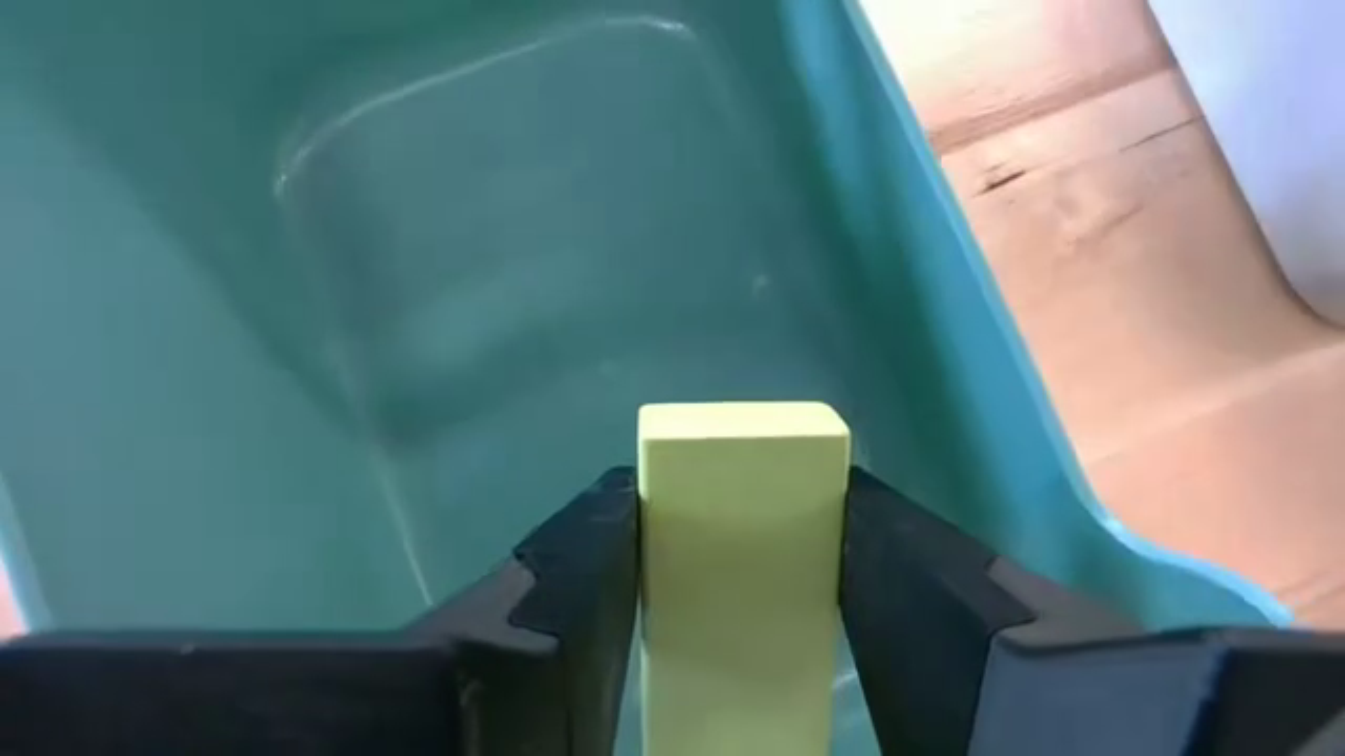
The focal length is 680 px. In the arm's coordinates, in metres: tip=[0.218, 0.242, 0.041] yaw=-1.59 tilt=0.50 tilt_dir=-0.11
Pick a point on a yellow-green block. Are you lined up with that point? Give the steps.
Yellow-green block: pixel (742, 526)
Where the gripper would land: (739, 503)
Error right in the picture ≈ -0.002 m
Error up in the picture ≈ -0.003 m
Picture right, in the arm's axes = (cos(yaw), sin(yaw)) = (cos(-1.59), sin(-1.59)) = (-0.019, -1.000)
Picture up, in the arm's axes = (-sin(yaw), cos(yaw)) = (1.000, -0.019)
Move = error right × picture right + error up × picture up = -0.002 × (-0.019, -1.000) + (-0.003) × (1.000, -0.019) = (-0.003, 0.002) m
Target = tip + move = (0.218, 0.242) + (-0.003, 0.002) = (0.215, 0.244) m
Distance to move = √((-0.003)² + 0.002²) = 0.004 m
Lined up (within 0.02 m)? 0.004 < 0.02, so yes
